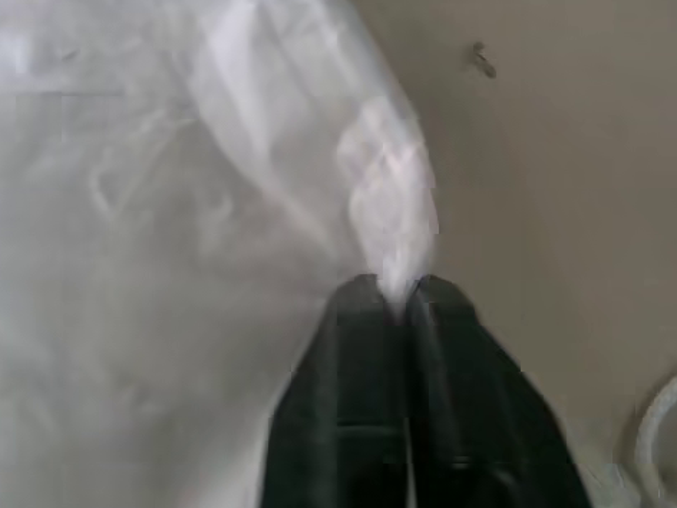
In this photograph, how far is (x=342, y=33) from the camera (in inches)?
4.19

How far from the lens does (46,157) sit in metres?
0.104

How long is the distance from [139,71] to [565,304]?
0.306 ft

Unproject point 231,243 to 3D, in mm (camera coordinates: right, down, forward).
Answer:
(-19, -2, 103)

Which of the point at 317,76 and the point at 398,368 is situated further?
the point at 317,76

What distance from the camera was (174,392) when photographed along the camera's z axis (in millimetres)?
93

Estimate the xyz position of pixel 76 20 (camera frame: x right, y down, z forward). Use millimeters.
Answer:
(-52, -47, 112)

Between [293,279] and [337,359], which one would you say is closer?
[337,359]

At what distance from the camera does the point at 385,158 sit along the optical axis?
10.2cm

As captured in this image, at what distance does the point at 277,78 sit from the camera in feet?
0.343

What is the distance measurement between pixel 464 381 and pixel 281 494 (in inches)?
0.98

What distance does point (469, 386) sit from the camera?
2.63 inches

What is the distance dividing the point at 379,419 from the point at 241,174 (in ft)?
0.196

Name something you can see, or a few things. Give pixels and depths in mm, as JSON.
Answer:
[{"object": "white fabric", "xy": [93, 198], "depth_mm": 101}]

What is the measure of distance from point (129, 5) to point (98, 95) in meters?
0.020

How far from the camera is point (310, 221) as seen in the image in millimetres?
105

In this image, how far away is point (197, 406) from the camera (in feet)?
0.307
